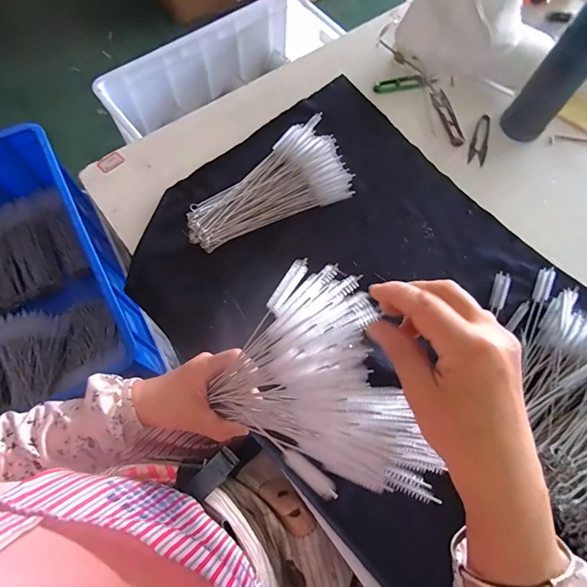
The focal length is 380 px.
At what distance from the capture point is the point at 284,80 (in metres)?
0.63

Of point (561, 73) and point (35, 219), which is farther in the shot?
point (35, 219)

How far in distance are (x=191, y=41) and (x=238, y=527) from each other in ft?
3.45

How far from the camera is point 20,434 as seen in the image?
34.2cm

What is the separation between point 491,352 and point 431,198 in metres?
0.43

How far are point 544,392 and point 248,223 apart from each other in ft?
1.40

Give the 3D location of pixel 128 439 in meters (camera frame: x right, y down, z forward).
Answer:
(-0.159, 0.140, 0.368)

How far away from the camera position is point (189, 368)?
363mm

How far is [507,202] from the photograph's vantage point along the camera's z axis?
1.875 ft

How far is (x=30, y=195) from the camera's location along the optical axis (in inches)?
37.18

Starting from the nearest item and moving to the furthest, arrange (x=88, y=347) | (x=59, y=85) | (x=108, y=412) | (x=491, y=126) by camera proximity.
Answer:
(x=108, y=412)
(x=491, y=126)
(x=88, y=347)
(x=59, y=85)

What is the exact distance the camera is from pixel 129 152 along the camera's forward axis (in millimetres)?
573

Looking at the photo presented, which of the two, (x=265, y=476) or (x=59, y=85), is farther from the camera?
(x=59, y=85)

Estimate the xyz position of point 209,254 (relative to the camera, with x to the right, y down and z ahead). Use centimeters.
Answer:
(-11.4, -5.3, 51.8)

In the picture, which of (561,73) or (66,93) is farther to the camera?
(66,93)

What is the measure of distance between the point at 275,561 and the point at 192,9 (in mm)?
2115

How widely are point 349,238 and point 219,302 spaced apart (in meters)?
0.20

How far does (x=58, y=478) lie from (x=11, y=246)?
83.0cm

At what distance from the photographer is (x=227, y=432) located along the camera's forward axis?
1.181 feet

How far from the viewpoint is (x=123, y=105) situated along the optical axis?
0.95 metres

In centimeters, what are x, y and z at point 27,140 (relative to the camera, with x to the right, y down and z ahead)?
(-58.0, -33.3, 83.3)

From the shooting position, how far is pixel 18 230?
90.0cm

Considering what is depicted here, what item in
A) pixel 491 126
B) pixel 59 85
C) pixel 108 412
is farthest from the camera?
pixel 59 85
